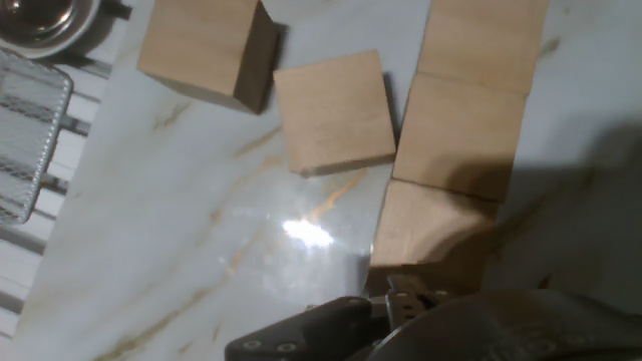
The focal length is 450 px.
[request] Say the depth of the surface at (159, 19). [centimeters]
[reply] Estimated at 26.5 cm.
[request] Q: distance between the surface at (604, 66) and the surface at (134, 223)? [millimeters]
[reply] It's about 331 mm.
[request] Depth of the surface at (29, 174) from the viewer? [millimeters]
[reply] 329 mm from the camera.
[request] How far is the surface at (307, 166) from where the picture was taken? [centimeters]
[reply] 25.2 cm from the camera.
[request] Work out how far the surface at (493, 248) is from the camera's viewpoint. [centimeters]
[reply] About 29.5 cm from the camera.
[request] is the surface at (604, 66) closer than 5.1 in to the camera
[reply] no
